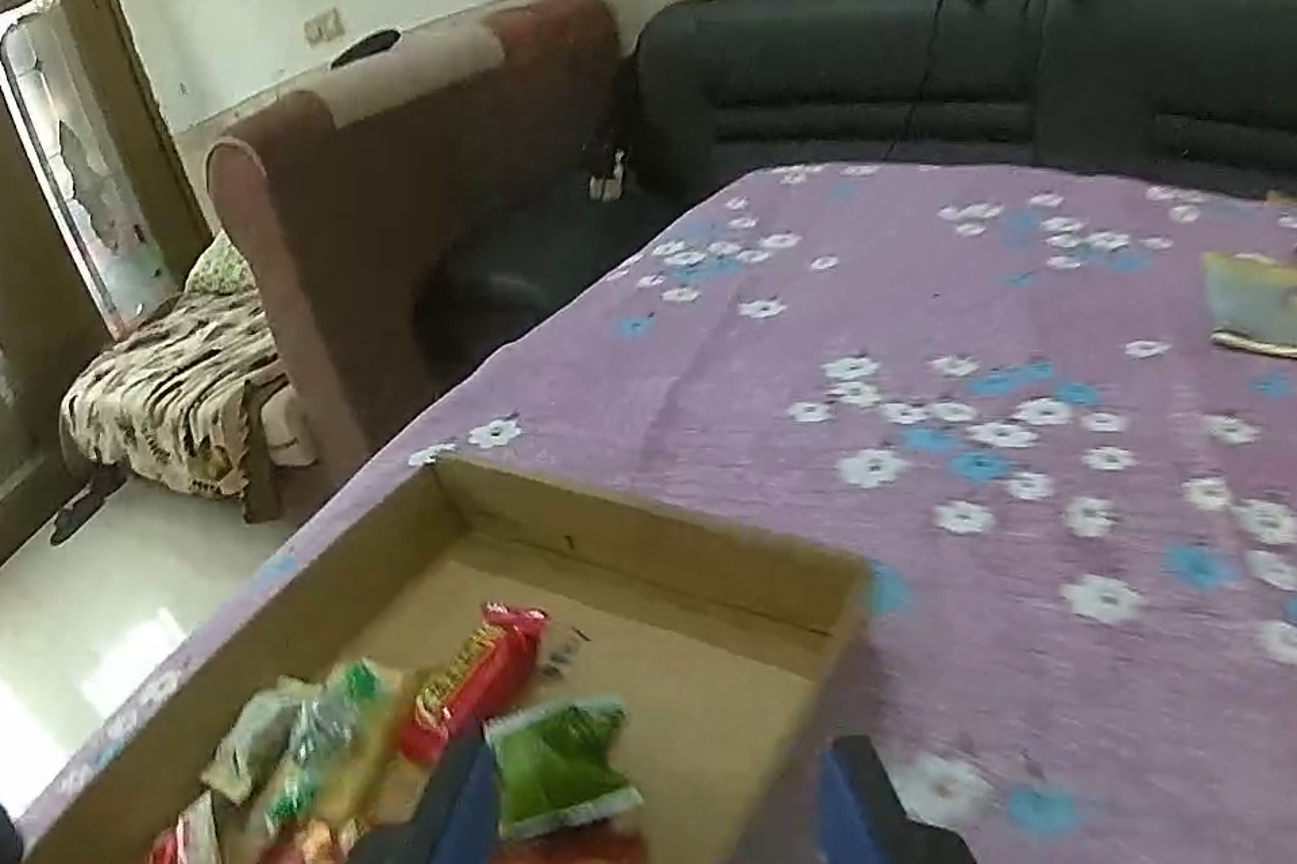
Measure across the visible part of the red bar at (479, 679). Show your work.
Real size ≈ 6.8 cm
Endpoints: (413, 763), (535, 608)
Size in the image = √((535 − 413)² + (763 − 608)²) = 197 px
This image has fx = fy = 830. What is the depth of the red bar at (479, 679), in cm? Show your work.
Depth = focal length × real size / size in the image = 830 × 6.8 / 197 = 28.6 cm
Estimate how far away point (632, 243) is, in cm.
140.8
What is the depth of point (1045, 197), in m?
0.523
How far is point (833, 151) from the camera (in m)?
1.321
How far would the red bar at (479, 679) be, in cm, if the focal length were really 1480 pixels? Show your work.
Depth = focal length × real size / size in the image = 1480 × 6.8 / 197 = 51.1 cm
